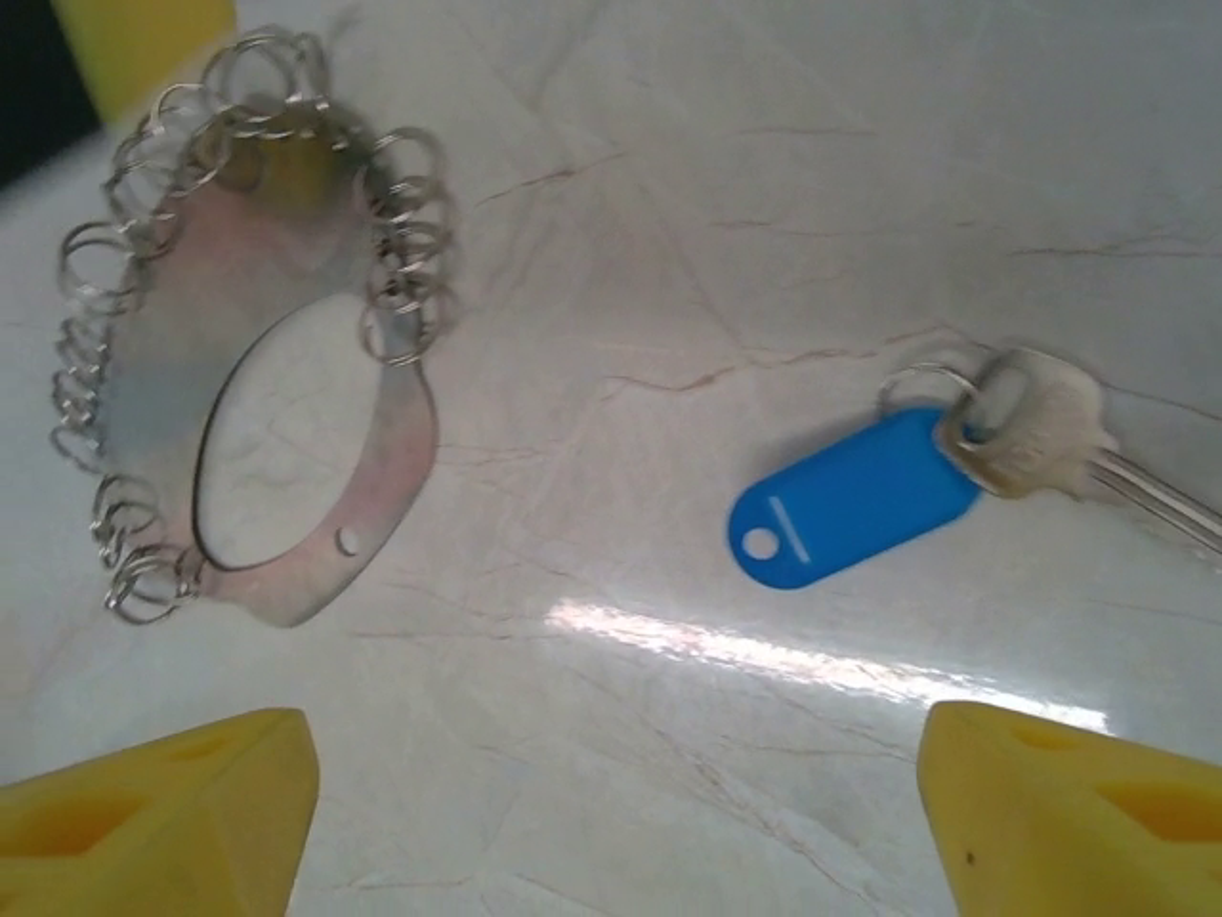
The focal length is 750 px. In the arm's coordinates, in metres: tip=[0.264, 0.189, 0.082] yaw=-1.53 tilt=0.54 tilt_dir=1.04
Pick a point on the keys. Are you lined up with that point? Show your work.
Keys: pixel (860, 501)
Going straight down, the gripper lands at: (754, 590)
Gap right in the picture: about 0.018 m
Gap up in the picture: about 0.018 m
Picture right, in the arm's axes = (cos(yaw), sin(yaw)) = (cos(-1.53), sin(-1.53)) = (0.041, -0.999)
Picture up, in the arm's axes = (-sin(yaw), cos(yaw)) = (0.999, 0.041)
Move = gap right * picture right + gap up * picture up = 0.018 * (0.041, -0.999) + 0.018 * (0.999, 0.041) = (0.019, -0.017) m
New position = tip + move = (0.264, 0.189) + (0.019, -0.017) = (0.283, 0.172) m
Distance to move = sqrt(0.019^2 + (-0.017)^2) = 0.025 m
Lined up (within 0.02 m)? 0.025 >= 0.02, so no
